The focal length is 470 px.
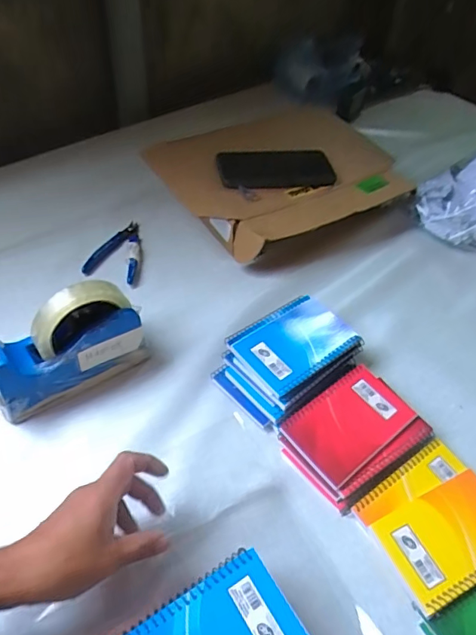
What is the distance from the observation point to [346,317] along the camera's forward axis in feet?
2.017

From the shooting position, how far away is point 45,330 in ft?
1.504

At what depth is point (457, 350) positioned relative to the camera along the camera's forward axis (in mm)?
608

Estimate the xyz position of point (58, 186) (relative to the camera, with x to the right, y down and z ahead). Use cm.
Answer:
(-28.0, -20.3, 73.8)

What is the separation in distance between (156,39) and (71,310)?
0.652 metres

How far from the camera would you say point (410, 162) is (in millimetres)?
893

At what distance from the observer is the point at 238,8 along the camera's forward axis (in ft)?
3.412

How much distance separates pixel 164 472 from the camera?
1.342ft

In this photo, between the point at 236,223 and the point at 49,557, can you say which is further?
the point at 236,223

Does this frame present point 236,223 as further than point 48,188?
No

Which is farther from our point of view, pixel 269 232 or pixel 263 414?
pixel 269 232

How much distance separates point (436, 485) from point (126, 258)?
459mm

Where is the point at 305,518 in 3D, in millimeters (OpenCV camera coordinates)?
(64, 190, 451)

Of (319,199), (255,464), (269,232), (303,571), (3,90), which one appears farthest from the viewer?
(3,90)

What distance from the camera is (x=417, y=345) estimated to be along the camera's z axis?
1.981ft

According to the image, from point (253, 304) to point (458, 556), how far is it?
349mm

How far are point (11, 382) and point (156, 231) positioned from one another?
32.0 cm

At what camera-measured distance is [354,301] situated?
24.82 inches

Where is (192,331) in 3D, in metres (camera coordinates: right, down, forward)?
(-0.055, 0.017, 0.569)

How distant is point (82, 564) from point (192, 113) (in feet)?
2.715

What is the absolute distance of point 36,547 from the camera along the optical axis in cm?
32.4

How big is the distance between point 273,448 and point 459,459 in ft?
0.644

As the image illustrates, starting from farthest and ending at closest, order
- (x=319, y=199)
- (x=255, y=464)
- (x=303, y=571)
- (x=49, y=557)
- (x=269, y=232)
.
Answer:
1. (x=319, y=199)
2. (x=269, y=232)
3. (x=255, y=464)
4. (x=303, y=571)
5. (x=49, y=557)
